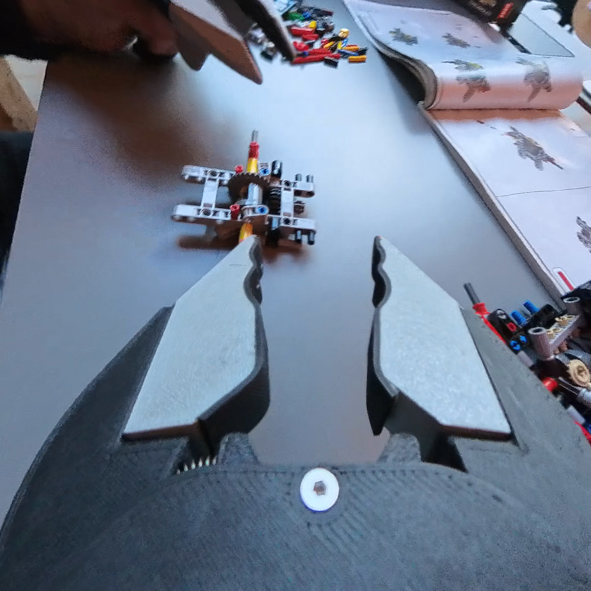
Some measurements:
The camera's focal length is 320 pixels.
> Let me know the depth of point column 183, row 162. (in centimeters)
23.4 centimeters
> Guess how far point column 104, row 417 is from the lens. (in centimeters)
6.9 centimeters
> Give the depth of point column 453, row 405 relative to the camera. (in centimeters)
6.6 centimeters
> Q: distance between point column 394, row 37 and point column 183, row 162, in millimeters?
340 millimeters
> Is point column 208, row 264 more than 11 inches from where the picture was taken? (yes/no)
no
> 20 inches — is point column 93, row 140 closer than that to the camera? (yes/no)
yes
